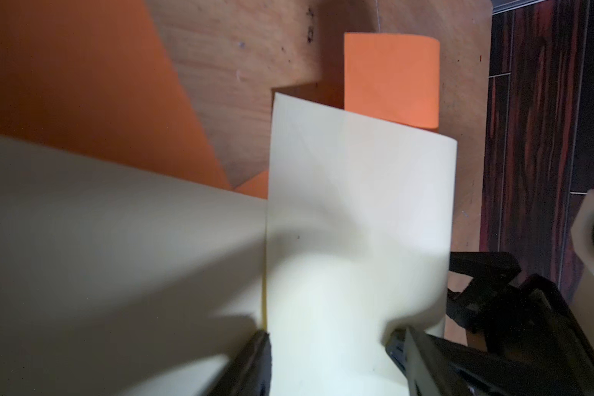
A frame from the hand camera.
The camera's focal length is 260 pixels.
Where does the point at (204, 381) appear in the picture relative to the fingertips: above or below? Below
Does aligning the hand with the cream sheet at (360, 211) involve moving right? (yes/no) Yes
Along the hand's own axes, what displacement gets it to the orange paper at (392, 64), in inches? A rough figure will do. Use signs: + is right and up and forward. [1, 3, 2]
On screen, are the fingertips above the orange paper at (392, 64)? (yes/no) No
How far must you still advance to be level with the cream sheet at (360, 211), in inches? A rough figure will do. 1
